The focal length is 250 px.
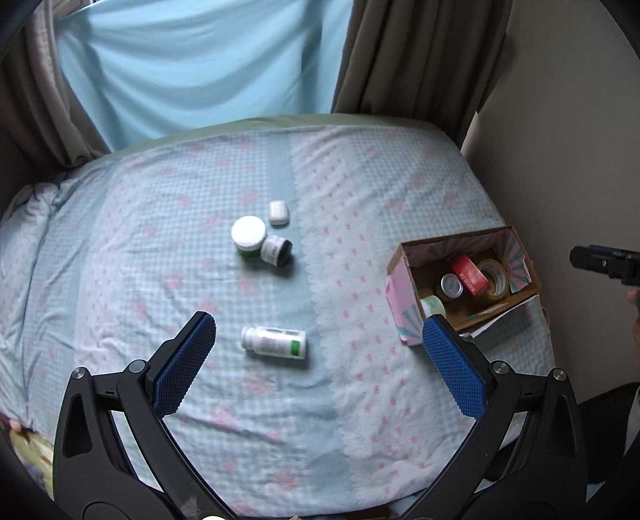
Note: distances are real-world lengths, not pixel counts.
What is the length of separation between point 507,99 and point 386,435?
1.053m

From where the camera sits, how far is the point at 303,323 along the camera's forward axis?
1.407 feet

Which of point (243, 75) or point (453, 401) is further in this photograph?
point (243, 75)

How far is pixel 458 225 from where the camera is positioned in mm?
556

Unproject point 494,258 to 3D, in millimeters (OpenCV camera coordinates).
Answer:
(431, 31, 503)

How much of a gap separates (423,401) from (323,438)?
7.46 inches

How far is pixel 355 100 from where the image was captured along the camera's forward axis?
78.2 centimetres

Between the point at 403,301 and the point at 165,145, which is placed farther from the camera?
the point at 165,145

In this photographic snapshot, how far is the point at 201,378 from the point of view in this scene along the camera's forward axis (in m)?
0.354

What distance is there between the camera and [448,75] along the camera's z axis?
0.682 metres

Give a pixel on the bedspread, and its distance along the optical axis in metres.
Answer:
(159, 248), 0.477 metres

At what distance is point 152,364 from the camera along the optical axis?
0.065m

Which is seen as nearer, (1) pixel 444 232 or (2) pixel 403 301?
(2) pixel 403 301

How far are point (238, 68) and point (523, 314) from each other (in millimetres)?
1217

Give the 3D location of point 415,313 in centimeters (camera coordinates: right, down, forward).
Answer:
(15.3, 10.9, 36.8)

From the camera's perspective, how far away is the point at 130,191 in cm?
55.2

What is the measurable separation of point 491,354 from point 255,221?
0.564m

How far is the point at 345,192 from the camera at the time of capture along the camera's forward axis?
0.586m
